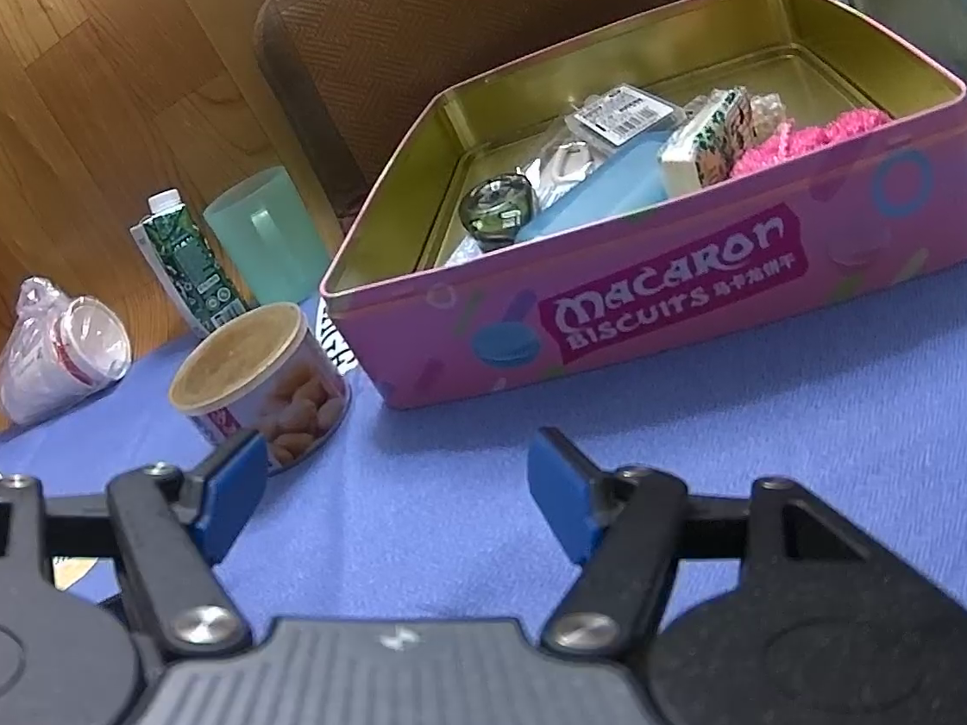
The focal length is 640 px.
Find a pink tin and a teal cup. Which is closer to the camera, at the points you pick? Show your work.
Pink tin: at (872, 211), depth ≈ 18.5 cm
Teal cup: at (259, 219), depth ≈ 47.0 cm
Depths: 18.5 < 47.0
Closer to the camera: pink tin
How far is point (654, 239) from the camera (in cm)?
21.4
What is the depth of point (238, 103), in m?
0.56
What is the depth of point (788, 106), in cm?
35.5
